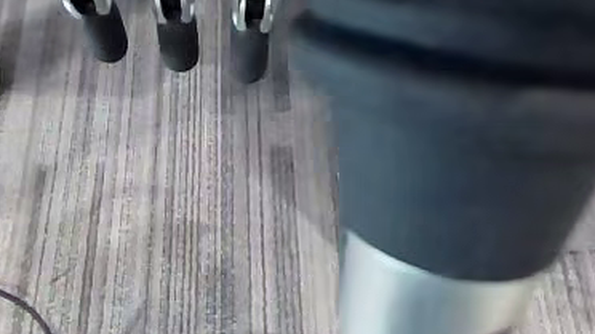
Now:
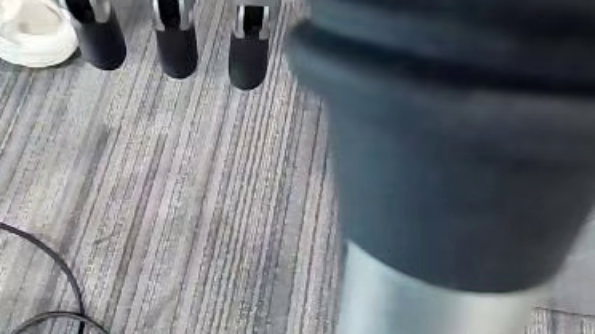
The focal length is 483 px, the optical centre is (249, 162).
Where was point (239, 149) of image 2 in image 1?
[177, 163]
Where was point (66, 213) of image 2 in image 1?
[17, 257]
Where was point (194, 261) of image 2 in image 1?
[153, 278]
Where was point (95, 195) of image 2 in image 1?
[43, 235]
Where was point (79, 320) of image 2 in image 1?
out of view
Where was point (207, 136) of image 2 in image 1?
[144, 156]
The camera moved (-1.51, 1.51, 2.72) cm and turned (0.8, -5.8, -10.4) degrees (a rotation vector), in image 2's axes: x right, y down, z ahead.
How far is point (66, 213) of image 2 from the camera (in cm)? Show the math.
In image 1: (17, 257)
Lens distortion: small
Corrected for the turn = (17, 257) rotated by (-0.8, 5.8, 10.4) degrees = (61, 222)
Shift in y = 222 - 213 = 9 px, too small to triangulate
Depth by eye ≈ 55.3 cm
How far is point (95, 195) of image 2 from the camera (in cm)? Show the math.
In image 1: (43, 235)
Lens distortion: small
Corrected for the turn = (43, 235) rotated by (-0.8, 5.8, 10.4) degrees = (88, 206)
Shift in y = 206 - 195 = 11 px
Pixels from centre = 206 - 162 = 44 px
Depth = (focal length × move down - pixels from centre × move ahead) / shift = (483 × 1.51 - 44 × 2.72) / 11 = (729.33 - 119.68) / 11 = 609.65 / 11 = 55.4 cm
